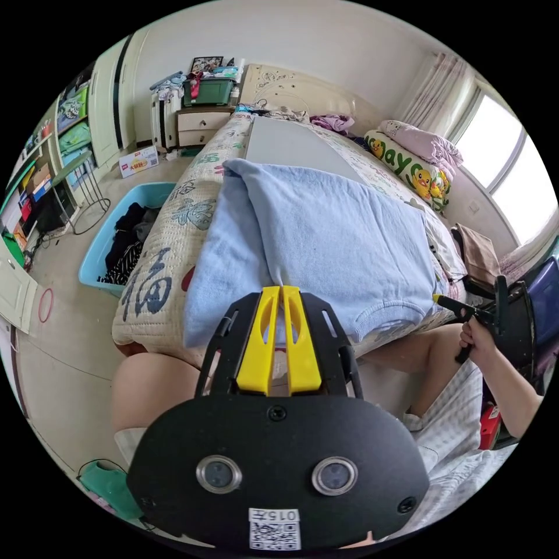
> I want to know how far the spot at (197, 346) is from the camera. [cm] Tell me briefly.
Somewhere near 14.8 cm.
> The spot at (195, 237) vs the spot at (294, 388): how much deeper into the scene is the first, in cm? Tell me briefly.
16.2 cm more distance.
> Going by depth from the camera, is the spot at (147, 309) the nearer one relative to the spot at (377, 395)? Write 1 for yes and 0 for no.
1
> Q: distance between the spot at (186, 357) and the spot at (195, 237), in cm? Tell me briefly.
Best guess: 16.9 cm.
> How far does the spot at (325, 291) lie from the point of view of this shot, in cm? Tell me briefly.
About 20.0 cm.
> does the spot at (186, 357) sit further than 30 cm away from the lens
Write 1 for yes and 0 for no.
0
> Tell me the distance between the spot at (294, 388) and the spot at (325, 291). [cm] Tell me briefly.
Looks like 15.3 cm.
